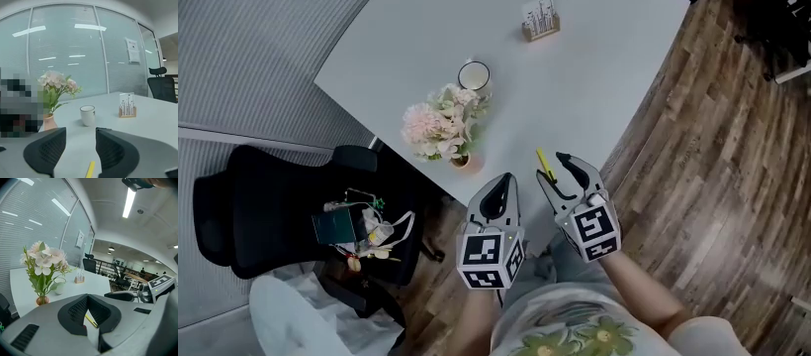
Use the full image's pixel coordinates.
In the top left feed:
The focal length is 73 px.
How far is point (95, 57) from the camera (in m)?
1.011
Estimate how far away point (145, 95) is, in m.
1.323
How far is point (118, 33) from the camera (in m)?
1.033
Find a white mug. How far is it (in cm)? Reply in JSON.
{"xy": [87, 115], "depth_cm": 35.1}
